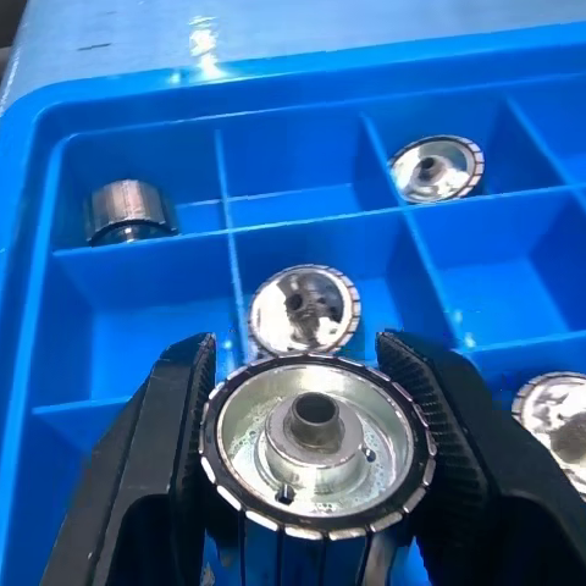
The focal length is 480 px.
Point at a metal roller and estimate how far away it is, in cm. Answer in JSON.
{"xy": [316, 448], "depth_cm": 7.0}
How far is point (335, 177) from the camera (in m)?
0.193
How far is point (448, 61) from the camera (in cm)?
16.2
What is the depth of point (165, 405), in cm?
7.3
